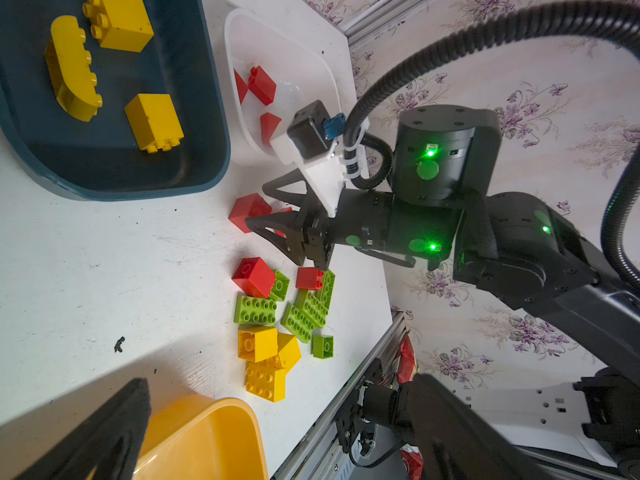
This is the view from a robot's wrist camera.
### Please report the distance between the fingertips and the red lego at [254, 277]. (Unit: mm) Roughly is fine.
Approx. 231 mm.

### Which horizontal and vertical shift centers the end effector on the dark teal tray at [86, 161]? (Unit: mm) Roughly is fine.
Left by 167 mm and up by 39 mm.

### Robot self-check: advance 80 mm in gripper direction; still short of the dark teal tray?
Yes.

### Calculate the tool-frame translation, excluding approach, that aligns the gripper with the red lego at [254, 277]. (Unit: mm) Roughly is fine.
Left by 35 mm and down by 99 mm.

